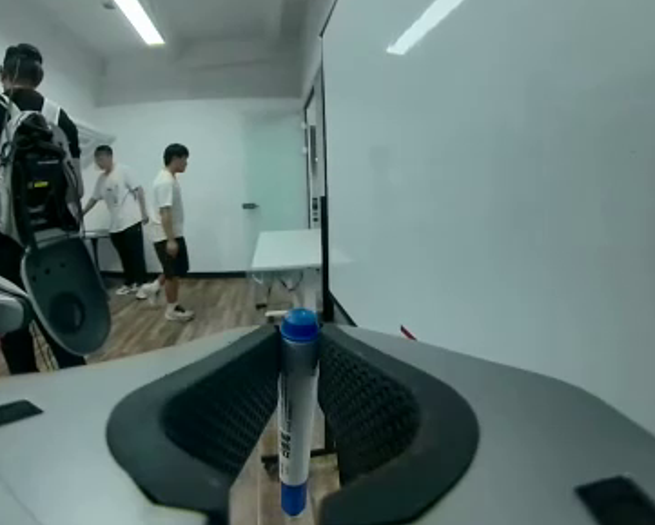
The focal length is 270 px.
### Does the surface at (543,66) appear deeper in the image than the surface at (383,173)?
Nope

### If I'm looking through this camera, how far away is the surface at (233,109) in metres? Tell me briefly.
Somewhere near 3.10 meters.

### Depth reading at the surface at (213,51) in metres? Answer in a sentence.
I'd estimate 2.82 meters.

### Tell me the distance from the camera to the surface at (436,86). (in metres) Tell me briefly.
Maybe 0.28 meters.

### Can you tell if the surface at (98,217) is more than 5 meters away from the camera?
Nope

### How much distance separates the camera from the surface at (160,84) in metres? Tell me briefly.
Roughly 2.79 meters from the viewpoint.

